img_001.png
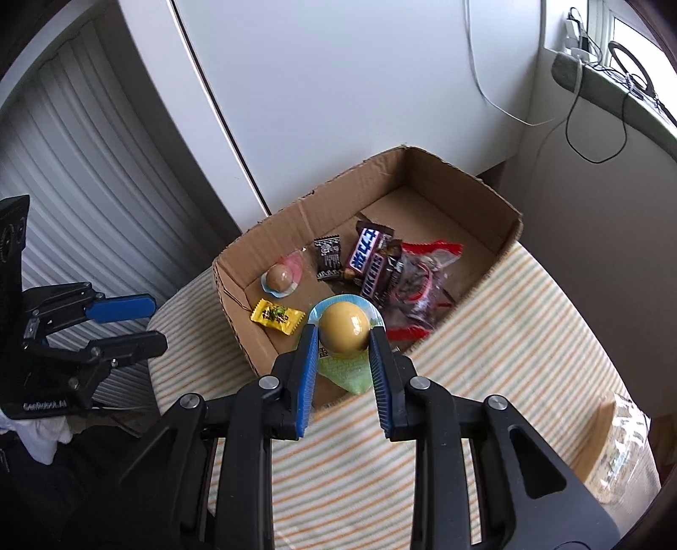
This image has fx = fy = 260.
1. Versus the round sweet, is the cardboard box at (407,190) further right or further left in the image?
right
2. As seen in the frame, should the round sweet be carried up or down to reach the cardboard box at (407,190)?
up
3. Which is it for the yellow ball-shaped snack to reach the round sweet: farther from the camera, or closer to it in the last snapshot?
farther
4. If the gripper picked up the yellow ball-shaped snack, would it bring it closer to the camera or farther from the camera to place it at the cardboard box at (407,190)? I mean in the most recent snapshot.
farther
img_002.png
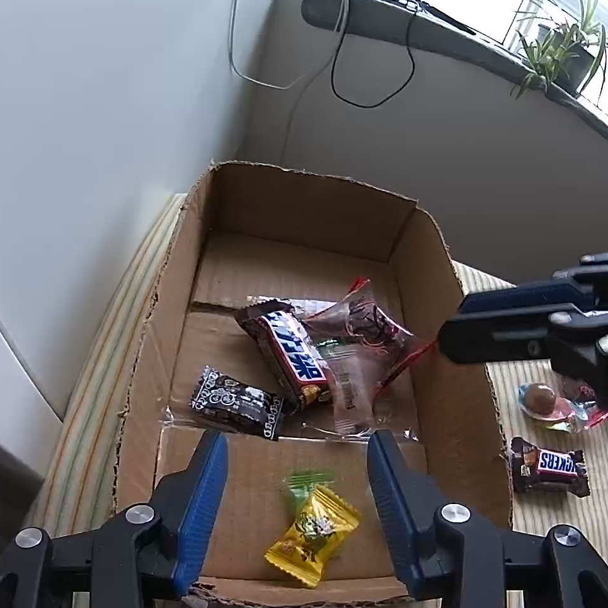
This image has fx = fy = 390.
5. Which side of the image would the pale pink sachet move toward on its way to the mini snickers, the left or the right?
right
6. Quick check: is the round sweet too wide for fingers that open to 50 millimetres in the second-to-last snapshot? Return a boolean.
false
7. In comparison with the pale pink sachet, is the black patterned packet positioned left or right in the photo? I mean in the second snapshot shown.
left
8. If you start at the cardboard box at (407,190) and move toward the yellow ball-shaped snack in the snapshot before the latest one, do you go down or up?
down
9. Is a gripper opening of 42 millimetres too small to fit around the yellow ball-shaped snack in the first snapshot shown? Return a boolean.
false
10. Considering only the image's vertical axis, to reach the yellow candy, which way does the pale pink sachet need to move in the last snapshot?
down
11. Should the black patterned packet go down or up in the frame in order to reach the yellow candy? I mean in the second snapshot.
down
